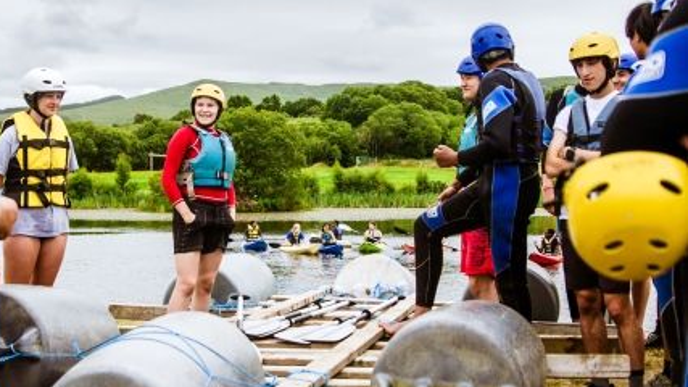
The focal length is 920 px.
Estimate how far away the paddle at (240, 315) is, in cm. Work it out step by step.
Edges: (243, 294), (238, 329)
Actual size: about 28.1 cm
Apparent size = sqrt((243 - 238)^2 + (329 - 294)^2) = 35 px
Distance = focal length * actual size / apparent size = 920 * 28.1 / 35 = 738.6 cm
